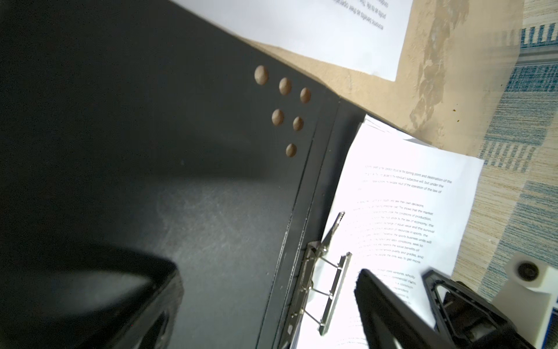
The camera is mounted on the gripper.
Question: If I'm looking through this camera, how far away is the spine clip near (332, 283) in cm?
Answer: 17.4

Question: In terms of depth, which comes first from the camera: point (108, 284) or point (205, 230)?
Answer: point (108, 284)

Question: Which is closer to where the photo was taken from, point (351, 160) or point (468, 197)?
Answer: point (351, 160)

